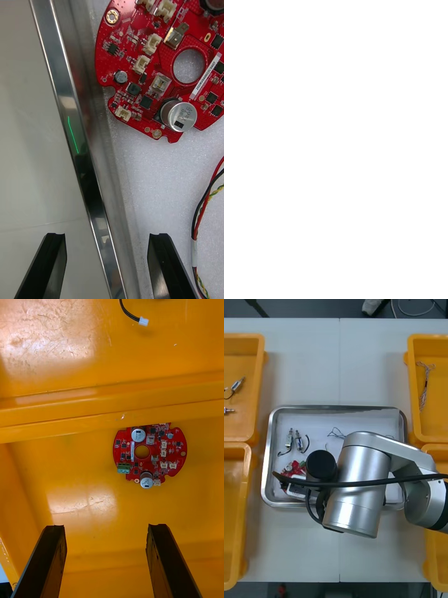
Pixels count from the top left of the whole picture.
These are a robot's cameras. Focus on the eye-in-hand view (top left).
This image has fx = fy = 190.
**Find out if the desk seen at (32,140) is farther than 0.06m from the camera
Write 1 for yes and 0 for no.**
1

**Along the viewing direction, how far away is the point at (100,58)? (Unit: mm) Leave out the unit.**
100

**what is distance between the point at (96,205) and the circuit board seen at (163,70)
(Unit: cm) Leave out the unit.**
9

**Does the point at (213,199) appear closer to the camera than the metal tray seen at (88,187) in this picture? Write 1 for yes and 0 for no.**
0

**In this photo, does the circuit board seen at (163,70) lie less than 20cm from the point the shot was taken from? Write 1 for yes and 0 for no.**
1

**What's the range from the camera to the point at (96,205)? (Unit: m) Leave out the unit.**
0.11

